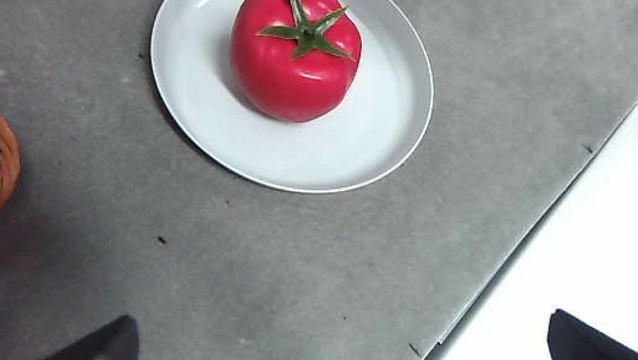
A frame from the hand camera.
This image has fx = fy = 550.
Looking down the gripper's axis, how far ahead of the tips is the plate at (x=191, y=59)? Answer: That'd be 26.0cm.
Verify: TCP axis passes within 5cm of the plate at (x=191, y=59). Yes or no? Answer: no
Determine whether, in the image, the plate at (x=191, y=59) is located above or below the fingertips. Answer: The plate at (x=191, y=59) appears above the fingertips in the image.
